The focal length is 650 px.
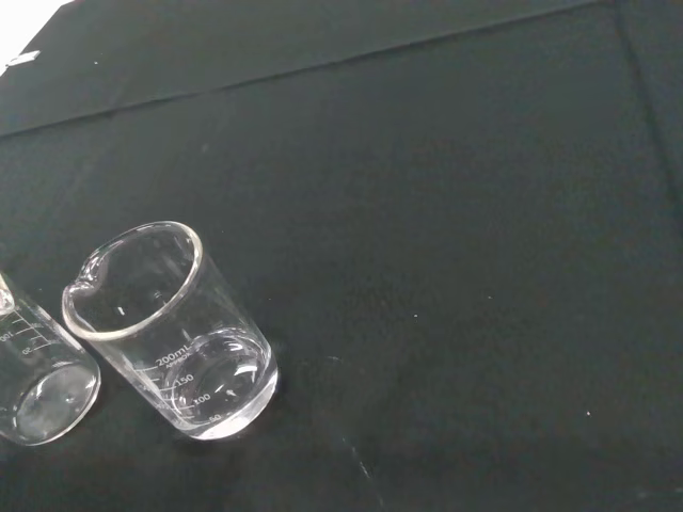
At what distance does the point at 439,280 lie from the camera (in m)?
0.363

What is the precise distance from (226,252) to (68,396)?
5.08 inches

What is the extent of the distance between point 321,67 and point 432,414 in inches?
14.10

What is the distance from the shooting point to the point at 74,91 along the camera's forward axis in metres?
0.694

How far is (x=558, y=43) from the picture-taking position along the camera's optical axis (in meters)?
0.483

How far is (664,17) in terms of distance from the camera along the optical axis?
46.5cm

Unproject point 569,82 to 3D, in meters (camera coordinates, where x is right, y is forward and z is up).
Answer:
(0.153, 0.448, 0.119)

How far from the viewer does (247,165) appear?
0.501 metres

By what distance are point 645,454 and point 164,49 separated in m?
0.610

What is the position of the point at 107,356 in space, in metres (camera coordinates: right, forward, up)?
(-0.104, 0.287, -0.044)

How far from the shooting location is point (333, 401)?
32.9 centimetres

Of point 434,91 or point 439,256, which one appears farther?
point 434,91

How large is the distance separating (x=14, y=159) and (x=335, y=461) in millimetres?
484

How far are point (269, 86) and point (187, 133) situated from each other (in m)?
0.082

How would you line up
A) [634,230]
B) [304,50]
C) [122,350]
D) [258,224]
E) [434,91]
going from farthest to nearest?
[304,50]
[434,91]
[258,224]
[634,230]
[122,350]

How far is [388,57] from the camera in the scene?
54.5 cm

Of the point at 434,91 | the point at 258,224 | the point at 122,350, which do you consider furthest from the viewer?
the point at 434,91

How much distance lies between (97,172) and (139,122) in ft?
0.225

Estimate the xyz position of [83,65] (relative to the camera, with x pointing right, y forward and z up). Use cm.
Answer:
(-29.1, 73.5, 21.4)

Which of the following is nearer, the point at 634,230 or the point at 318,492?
the point at 318,492

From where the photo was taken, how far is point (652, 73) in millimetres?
429

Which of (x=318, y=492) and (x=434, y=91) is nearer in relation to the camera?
(x=318, y=492)

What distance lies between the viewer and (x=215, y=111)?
1.880 ft
